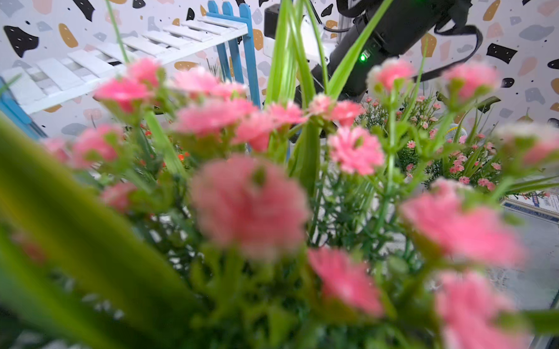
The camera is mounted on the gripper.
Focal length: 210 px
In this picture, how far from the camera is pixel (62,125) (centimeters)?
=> Roughly 44.4 centimeters.
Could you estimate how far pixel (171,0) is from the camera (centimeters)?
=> About 45.9 centimeters from the camera.
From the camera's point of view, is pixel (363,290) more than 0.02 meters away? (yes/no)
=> Yes.
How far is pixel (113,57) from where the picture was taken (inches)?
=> 8.6 inches.
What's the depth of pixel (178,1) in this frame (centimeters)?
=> Depth: 46.6 centimeters.
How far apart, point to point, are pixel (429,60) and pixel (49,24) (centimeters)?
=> Just about 83.4 centimeters.
